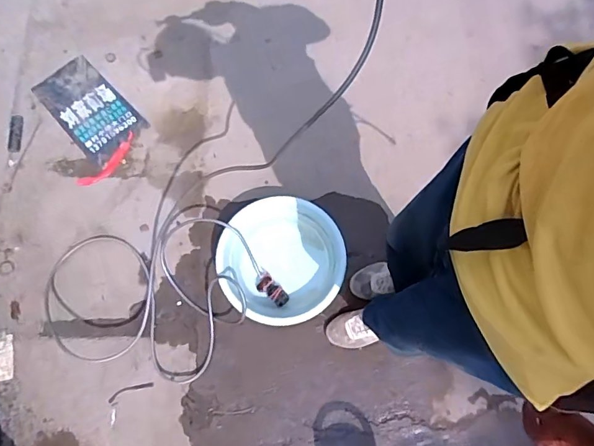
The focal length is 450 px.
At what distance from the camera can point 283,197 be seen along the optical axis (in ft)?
4.335

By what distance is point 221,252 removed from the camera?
50.04 inches

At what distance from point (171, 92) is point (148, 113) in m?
0.100

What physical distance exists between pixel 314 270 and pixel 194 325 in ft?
1.269

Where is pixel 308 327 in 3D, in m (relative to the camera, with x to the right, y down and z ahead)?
(0.034, 0.307, 1.320)

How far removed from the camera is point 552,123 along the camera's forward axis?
14.04 inches

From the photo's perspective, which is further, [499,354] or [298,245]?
[298,245]

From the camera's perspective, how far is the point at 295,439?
126.6cm

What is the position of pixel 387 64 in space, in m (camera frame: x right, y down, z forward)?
(0.294, -0.515, 1.457)

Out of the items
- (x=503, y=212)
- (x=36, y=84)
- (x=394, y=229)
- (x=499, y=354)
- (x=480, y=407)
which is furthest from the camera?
(x=36, y=84)

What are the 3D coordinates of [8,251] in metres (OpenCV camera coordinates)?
(-0.846, 0.083, 1.348)

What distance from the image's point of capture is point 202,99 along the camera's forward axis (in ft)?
4.813

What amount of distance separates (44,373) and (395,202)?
44.70 inches

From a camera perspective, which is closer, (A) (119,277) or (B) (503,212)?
(B) (503,212)

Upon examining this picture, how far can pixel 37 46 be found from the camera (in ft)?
4.769

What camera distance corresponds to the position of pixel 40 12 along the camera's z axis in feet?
4.847

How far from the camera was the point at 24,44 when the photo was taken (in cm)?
145.0

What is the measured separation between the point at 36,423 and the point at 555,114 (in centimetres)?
143.5

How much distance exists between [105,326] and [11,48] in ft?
3.032

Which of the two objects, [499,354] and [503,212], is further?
[499,354]

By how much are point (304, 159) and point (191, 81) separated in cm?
44.6

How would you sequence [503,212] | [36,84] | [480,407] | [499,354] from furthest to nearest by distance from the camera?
1. [36,84]
2. [480,407]
3. [499,354]
4. [503,212]

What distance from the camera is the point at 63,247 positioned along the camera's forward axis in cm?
135.6
